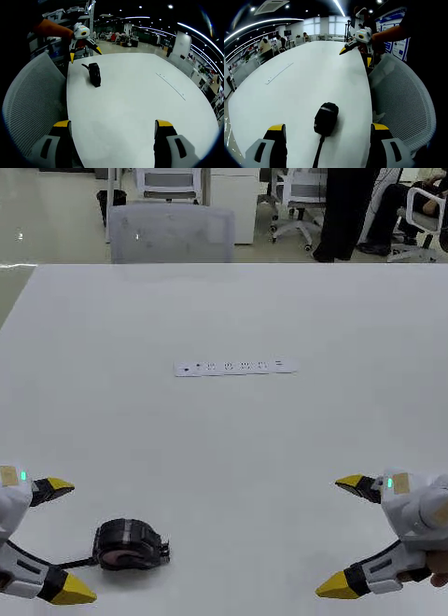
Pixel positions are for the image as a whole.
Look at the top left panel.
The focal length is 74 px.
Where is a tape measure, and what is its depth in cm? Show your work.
Position in the image: (95, 74)
Opposite edges: (89, 63), (100, 85)
Span in the image = √((100 - 89)² + (85 - 63)²) = 25 px
Physical span ≈ 11.1 cm
Distance = focal length · physical span / span in the image = 74 · 11.1 / 25 = 32.9 cm
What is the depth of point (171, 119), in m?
0.213
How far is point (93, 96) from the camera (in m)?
0.290
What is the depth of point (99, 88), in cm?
32.6
